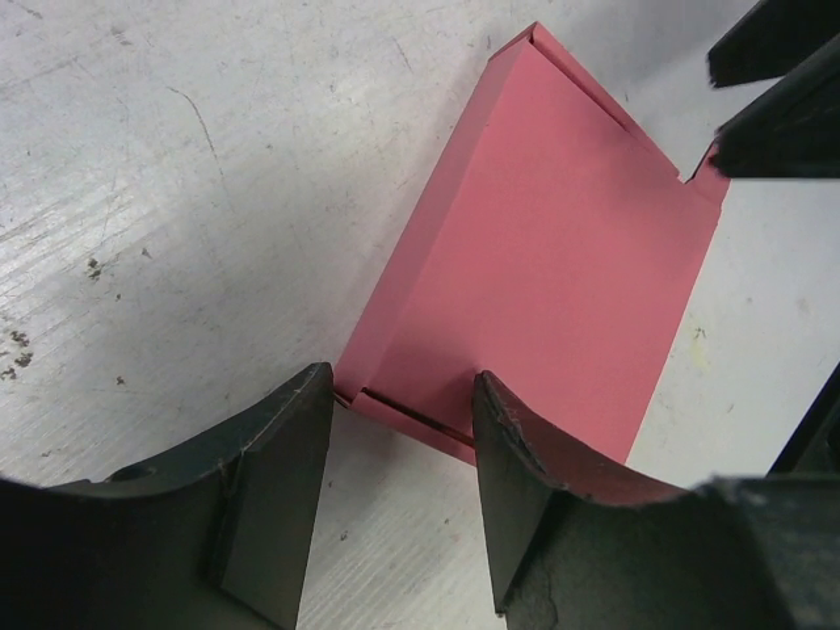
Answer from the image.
Q: Can you tell me the distance from the gripper's fingers to the pink card?
A: Approx. 5.7 cm
